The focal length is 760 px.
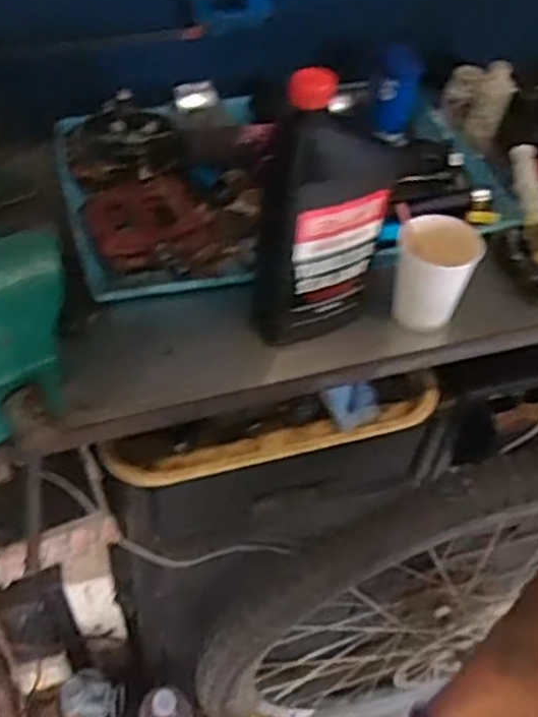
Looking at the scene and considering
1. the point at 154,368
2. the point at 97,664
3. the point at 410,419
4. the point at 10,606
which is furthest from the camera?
the point at 97,664

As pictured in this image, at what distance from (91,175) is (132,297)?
17.7 centimetres

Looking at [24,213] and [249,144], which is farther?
[249,144]

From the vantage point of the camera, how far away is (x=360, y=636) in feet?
3.487

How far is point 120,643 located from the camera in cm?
124.0

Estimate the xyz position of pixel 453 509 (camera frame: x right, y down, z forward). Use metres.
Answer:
(0.196, 0.160, 0.845)

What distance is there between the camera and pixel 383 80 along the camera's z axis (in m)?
0.870

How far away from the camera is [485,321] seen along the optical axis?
72.8 centimetres

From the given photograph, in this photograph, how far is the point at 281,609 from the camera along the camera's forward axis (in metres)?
0.882

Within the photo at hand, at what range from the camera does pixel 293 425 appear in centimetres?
80.1

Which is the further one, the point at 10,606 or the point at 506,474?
the point at 10,606

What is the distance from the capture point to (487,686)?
0.390 m

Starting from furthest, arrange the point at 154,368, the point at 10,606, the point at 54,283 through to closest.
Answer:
the point at 10,606
the point at 154,368
the point at 54,283

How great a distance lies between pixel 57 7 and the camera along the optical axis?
2.436 feet

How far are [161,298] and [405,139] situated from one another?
40.4 cm

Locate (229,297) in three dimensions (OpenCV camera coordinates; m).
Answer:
(-0.039, -0.059, 0.732)

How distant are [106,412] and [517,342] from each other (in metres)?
0.391

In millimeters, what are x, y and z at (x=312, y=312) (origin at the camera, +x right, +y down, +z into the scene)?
(39, -42, 695)

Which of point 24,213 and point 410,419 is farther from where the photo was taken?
point 410,419

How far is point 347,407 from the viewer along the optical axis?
2.635 ft

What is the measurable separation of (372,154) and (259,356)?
8.23 inches

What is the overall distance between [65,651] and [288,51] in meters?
0.969

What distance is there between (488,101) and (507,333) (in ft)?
1.036
